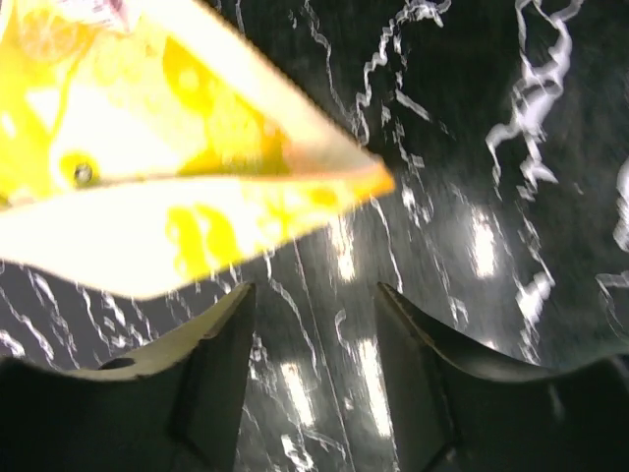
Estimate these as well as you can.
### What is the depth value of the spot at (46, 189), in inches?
That's 9.8 in.

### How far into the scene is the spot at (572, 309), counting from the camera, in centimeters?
Somewhere near 19.4 cm.

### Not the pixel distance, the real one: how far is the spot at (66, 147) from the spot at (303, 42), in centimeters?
That's roughly 16.1 cm.

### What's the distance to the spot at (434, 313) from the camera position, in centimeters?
Maybe 22.0 cm.

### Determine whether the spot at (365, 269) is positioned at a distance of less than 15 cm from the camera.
No

